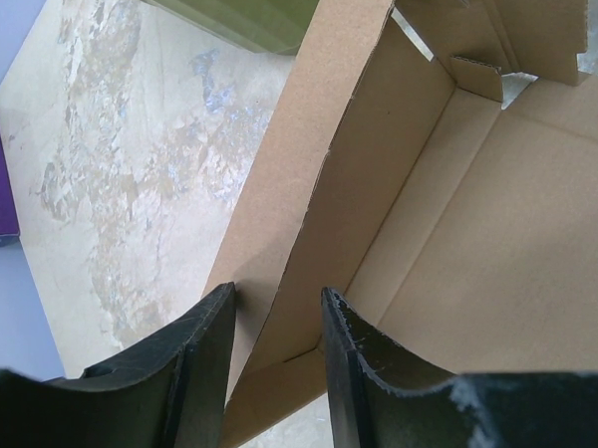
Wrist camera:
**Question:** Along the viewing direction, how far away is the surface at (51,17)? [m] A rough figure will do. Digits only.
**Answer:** 0.45

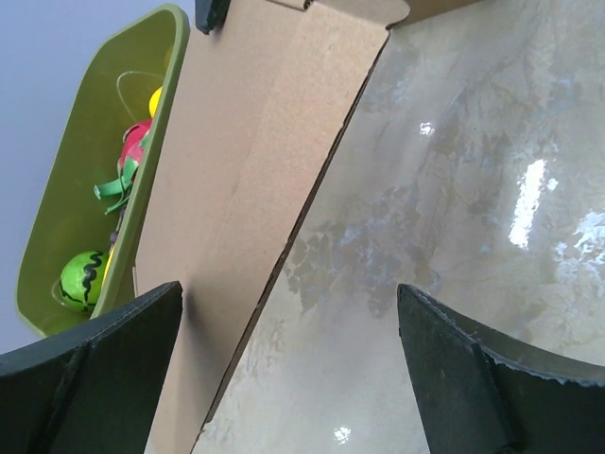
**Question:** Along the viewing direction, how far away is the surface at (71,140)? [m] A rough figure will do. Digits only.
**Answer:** 0.52

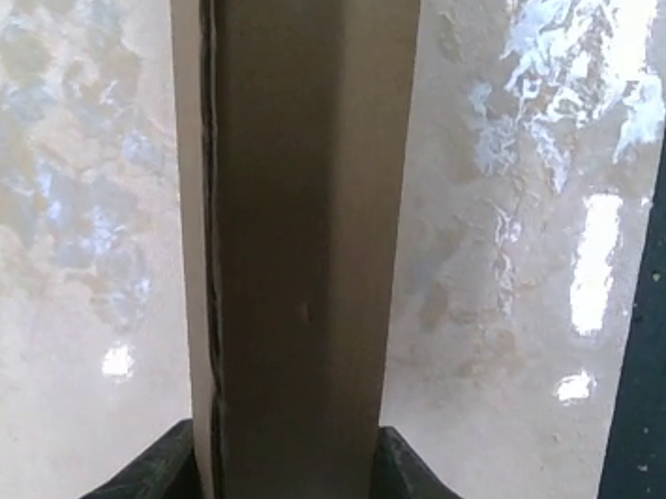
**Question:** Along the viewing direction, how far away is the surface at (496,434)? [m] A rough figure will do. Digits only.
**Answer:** 0.27

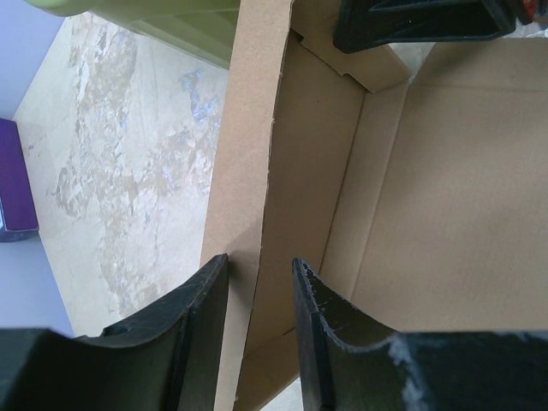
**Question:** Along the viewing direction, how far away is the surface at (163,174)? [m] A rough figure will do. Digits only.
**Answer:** 0.35

